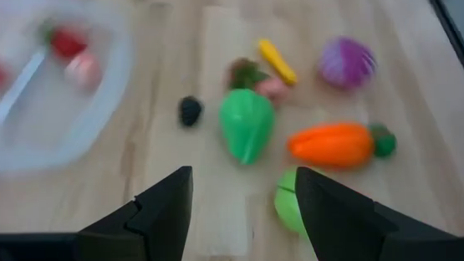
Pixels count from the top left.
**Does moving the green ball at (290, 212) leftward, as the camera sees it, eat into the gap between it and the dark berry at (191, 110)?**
yes

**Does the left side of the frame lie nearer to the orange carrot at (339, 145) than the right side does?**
no

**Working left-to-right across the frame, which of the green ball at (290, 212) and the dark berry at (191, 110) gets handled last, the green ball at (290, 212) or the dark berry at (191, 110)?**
the green ball

